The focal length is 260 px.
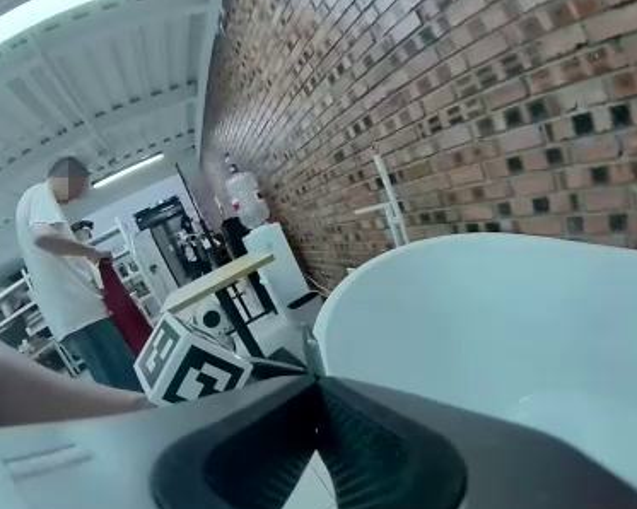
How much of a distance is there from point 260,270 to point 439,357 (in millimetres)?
1607

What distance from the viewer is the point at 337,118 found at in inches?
41.09

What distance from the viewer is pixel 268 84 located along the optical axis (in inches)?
52.74

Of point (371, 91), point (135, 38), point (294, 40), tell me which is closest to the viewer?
point (371, 91)

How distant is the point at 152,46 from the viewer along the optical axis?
1.77 m

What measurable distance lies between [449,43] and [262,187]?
1.90 meters

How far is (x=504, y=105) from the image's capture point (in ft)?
1.66

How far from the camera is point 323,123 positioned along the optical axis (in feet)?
3.73

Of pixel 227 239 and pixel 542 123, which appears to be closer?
pixel 542 123

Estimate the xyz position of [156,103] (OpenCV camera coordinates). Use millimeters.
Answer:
(-1981, -1827, 2571)

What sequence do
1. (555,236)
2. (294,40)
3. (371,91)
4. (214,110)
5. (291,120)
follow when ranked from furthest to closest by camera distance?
(214,110), (291,120), (294,40), (371,91), (555,236)

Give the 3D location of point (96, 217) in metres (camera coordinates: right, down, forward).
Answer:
(-3.675, -0.585, 3.496)

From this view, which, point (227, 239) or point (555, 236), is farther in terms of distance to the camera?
point (227, 239)

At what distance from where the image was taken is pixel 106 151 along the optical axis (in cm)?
294.2

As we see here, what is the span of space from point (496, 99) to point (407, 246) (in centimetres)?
47.4

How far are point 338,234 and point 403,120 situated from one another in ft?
2.68

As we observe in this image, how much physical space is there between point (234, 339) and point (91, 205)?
11.423ft

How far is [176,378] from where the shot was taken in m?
0.18

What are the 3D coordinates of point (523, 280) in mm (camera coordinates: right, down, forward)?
(539, 73, 575)

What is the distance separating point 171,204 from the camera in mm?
4124

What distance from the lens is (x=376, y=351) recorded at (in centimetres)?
55.7

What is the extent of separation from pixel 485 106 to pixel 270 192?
1.78 m

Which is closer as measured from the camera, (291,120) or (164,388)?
(164,388)
